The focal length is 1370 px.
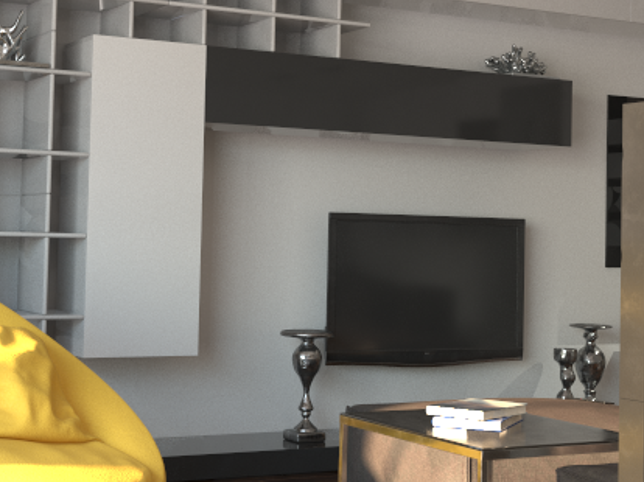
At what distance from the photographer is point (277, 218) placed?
623 centimetres

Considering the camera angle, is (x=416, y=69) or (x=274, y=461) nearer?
(x=274, y=461)

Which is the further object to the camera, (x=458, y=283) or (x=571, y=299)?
(x=571, y=299)

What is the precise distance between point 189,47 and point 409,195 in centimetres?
149

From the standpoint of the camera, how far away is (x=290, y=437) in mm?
5961

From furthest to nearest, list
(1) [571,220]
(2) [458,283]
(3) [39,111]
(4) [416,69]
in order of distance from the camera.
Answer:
(1) [571,220] → (2) [458,283] → (4) [416,69] → (3) [39,111]

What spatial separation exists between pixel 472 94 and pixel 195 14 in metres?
1.38

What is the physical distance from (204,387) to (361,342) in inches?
29.8

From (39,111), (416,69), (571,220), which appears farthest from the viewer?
(571,220)

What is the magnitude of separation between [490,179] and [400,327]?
94cm

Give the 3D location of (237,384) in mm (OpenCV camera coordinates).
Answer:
(-380, 640, 6150)

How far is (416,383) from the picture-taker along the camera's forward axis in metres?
6.60

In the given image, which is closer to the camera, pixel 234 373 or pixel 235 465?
pixel 235 465

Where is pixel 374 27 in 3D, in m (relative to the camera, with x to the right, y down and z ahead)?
(0.25, -1.02, 6.47)

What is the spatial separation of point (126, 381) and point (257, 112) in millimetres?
1283

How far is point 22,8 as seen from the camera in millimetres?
5629

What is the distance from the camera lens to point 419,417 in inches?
131

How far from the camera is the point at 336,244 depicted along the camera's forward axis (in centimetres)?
623

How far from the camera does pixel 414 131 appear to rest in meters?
6.13

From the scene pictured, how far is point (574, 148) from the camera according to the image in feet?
23.1

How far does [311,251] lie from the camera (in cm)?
632

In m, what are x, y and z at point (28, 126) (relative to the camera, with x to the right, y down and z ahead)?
(-1.20, -0.47, 5.56)

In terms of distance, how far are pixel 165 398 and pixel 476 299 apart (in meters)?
1.60
